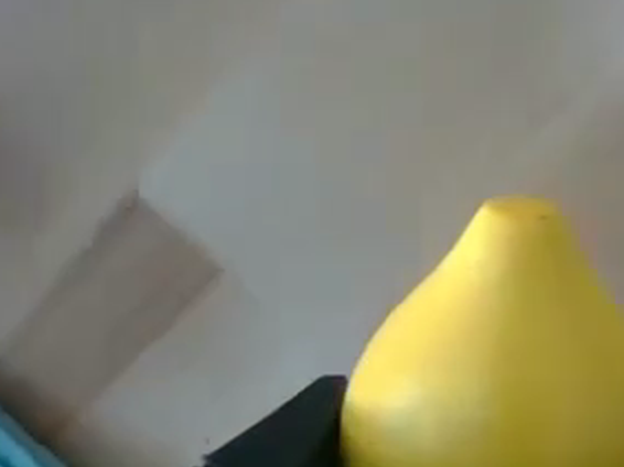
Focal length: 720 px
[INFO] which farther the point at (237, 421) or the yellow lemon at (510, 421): the point at (237, 421)
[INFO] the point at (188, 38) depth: 13 cm
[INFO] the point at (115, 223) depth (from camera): 15 cm
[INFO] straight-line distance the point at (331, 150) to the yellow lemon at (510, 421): 7 cm
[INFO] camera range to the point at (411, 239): 13 cm
